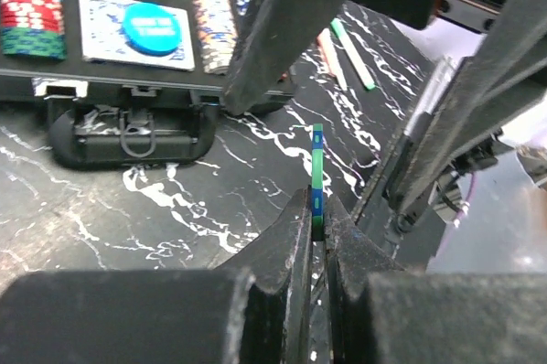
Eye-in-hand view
* **gripper opening for the blue round chip at (148, 28):** 0.05 m.
* **range to the blue round chip at (148, 28):** 0.34 m.
* **depth of the card deck at (108, 21):** 0.34 m.
